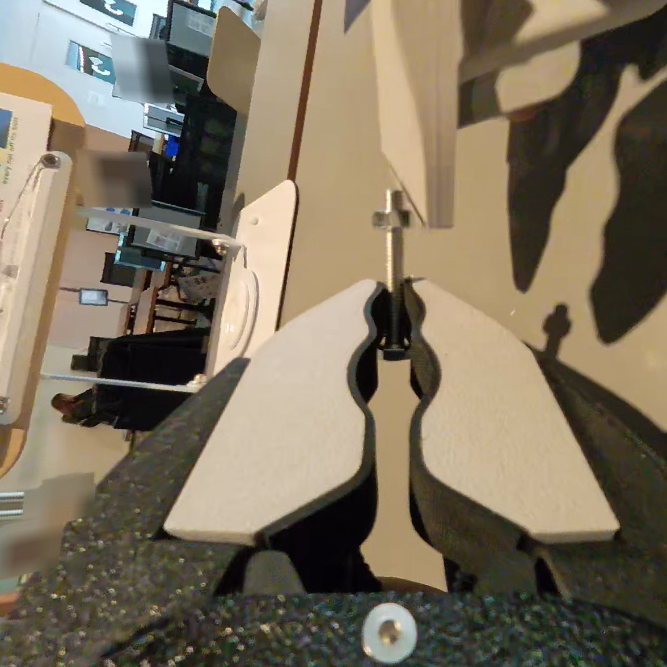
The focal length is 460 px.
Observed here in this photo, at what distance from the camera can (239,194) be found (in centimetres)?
52.7

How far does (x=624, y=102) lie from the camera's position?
13.3 cm

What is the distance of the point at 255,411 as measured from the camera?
87mm

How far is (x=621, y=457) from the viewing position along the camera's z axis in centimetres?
7.0

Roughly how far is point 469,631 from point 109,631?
0.042 meters

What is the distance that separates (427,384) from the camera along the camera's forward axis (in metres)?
0.096

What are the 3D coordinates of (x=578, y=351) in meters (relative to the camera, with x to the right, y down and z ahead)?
(0.079, 0.006, 0.136)

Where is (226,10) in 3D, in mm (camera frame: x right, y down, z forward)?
(-381, -1216, 1761)

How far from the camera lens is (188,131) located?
2.365 meters

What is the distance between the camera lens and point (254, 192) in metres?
0.477

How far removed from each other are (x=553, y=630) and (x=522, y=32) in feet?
0.316

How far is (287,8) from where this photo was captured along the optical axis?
48.4 centimetres

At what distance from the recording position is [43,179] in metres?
0.384

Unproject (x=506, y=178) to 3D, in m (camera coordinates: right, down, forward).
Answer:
(0.071, -0.062, 0.174)
